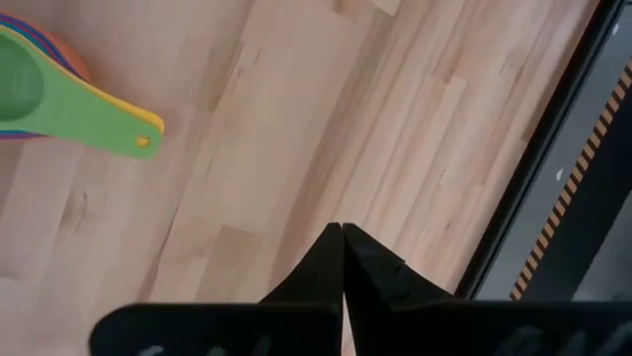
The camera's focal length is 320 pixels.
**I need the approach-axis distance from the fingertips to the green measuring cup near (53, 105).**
124 millimetres.

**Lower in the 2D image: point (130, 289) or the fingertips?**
Point (130, 289).

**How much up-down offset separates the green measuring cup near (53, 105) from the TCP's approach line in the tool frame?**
27 millimetres up.

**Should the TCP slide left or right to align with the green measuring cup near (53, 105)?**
Left.

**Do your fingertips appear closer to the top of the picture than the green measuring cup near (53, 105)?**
No.

